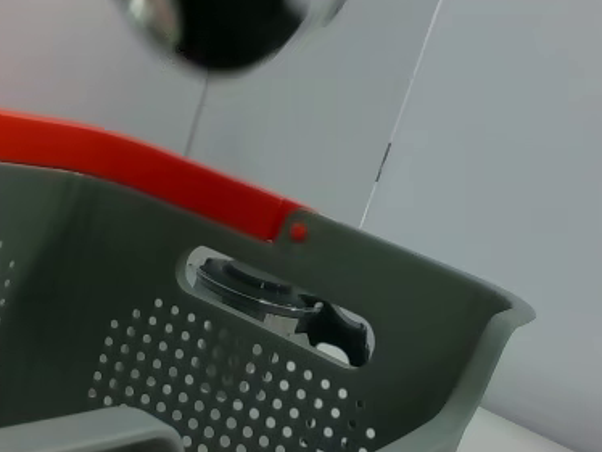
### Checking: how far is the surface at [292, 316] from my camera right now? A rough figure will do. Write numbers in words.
six hundred twenty-five millimetres

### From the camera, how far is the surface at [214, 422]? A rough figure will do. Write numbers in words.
four hundred ninety-one millimetres

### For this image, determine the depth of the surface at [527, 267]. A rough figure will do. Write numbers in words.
nine hundred forty-eight millimetres

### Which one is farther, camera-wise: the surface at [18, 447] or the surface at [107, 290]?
the surface at [107, 290]

